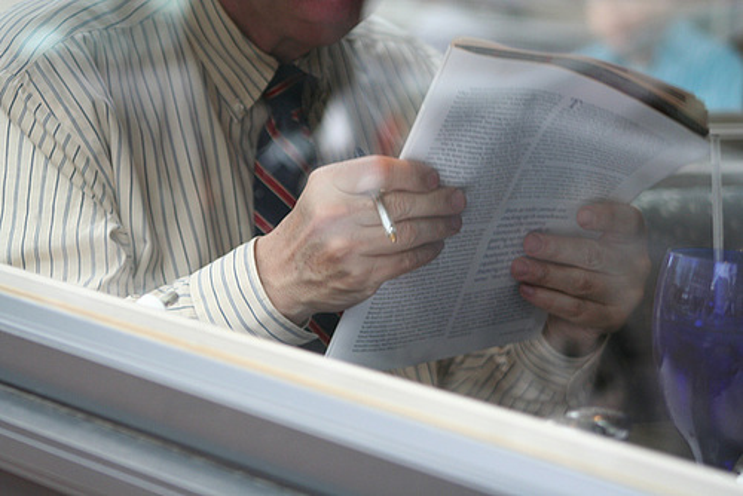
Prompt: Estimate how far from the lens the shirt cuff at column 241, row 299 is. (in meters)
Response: roughly 0.978 meters

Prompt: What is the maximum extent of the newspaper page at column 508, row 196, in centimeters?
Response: roughly 26.4 centimeters

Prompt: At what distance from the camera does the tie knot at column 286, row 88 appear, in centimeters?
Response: roughly 104.5 centimeters

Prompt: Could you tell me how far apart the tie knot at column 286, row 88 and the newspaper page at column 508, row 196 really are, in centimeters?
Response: roughly 21.9 centimeters

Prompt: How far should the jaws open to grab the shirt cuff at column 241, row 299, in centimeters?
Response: roughly 7.0 centimeters

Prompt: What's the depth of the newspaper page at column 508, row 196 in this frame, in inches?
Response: roughly 37.2 inches

